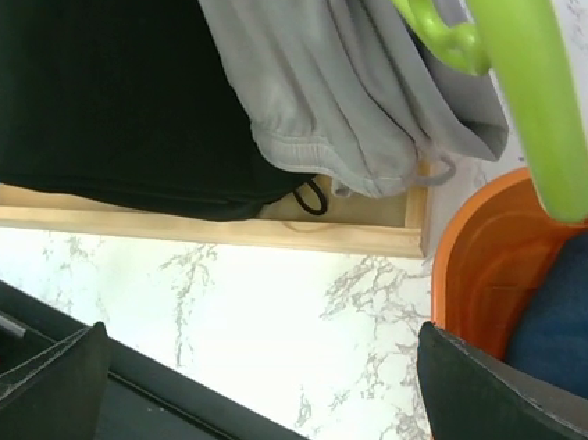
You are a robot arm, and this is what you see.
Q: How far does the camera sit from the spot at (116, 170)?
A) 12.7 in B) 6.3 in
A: A
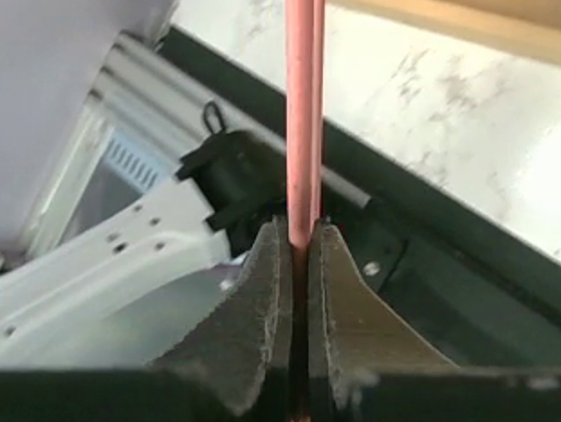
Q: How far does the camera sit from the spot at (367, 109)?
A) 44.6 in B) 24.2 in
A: B
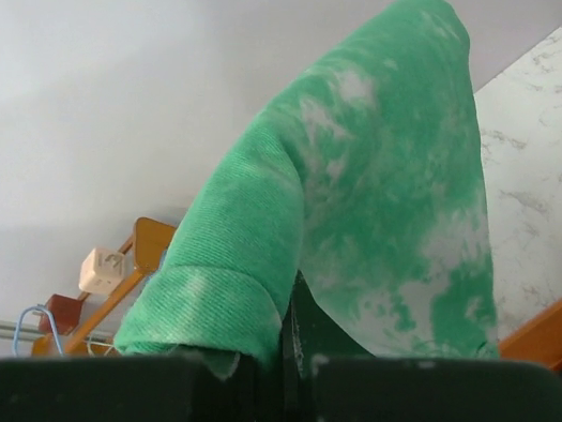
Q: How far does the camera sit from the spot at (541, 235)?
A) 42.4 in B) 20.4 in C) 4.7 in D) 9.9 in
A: B
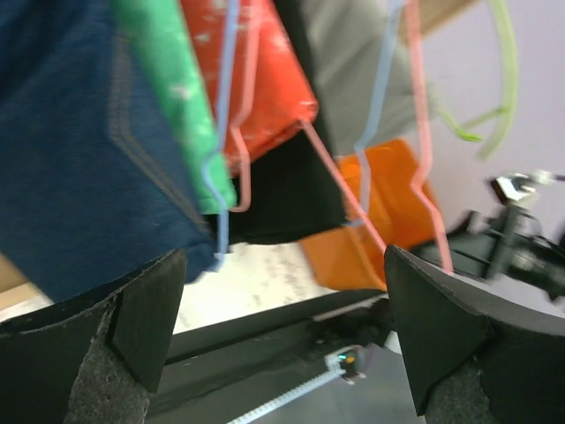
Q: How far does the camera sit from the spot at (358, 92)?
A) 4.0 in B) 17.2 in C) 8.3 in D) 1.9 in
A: B
